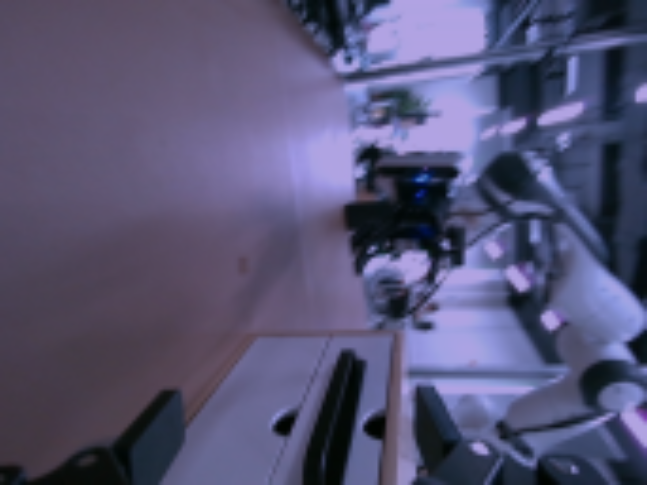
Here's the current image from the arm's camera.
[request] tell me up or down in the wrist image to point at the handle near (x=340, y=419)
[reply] Down
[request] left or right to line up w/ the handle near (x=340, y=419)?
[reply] Right
